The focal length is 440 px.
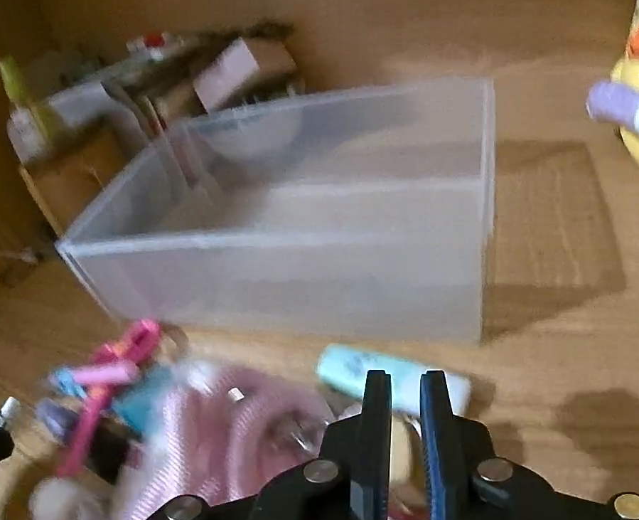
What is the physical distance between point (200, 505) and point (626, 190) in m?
0.31

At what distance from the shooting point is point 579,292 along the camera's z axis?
20.1 centimetres

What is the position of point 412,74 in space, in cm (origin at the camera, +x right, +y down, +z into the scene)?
(8.2, -17.5, 38.0)

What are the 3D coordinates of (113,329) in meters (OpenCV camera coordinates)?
(-0.158, 0.049, 0.304)

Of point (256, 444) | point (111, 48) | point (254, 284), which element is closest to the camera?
point (256, 444)

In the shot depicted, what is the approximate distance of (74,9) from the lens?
442mm

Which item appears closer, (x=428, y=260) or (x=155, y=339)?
(x=428, y=260)

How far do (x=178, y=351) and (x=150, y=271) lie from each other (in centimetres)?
5.7

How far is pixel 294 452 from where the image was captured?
0.547 ft

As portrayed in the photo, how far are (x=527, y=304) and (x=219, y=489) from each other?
17.1 centimetres

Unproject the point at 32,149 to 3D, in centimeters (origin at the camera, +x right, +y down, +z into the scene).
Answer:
(-30.5, -11.4, 37.6)

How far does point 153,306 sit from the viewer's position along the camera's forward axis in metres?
0.27

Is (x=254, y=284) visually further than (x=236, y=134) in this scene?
No

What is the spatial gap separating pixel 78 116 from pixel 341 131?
270mm

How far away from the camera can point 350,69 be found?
39.9cm

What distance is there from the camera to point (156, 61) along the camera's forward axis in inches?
13.57

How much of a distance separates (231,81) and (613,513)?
1.304 feet

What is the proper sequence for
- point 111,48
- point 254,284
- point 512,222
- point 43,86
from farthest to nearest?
point 111,48, point 43,86, point 512,222, point 254,284

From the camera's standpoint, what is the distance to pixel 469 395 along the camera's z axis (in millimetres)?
181

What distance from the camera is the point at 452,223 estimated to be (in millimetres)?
273

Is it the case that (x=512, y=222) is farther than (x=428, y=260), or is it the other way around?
(x=512, y=222)

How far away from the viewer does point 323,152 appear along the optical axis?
1.093 ft

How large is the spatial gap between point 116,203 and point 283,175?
0.14 meters
